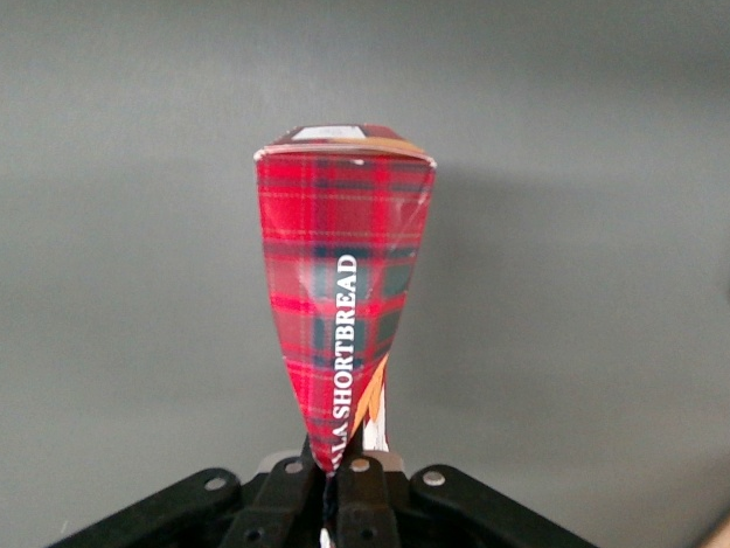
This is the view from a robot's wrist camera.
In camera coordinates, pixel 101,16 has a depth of 0.347 m.
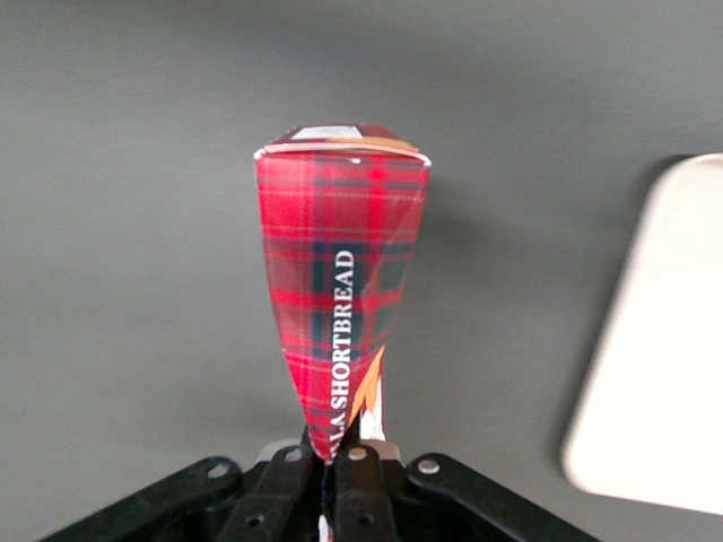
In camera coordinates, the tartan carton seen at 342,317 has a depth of 0.105 m.
